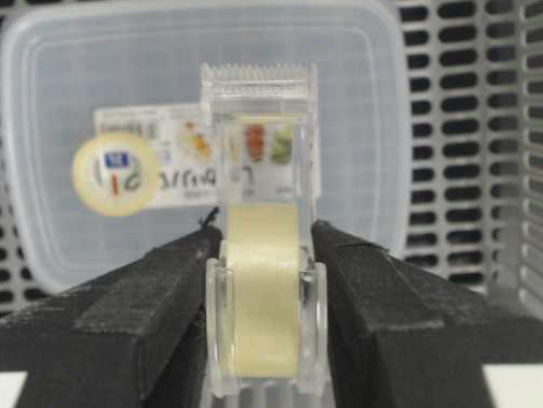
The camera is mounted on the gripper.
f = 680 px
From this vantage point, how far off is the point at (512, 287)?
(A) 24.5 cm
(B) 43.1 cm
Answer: (B)
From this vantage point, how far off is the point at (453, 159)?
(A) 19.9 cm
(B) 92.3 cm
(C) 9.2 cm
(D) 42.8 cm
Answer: (D)
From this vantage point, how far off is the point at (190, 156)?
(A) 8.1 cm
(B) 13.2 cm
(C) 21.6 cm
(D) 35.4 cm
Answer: (D)
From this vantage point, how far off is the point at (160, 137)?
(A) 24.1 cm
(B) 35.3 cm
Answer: (B)
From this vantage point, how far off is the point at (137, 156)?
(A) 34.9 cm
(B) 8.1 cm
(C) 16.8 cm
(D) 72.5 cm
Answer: (A)
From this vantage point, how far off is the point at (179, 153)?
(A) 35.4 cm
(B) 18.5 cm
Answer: (A)
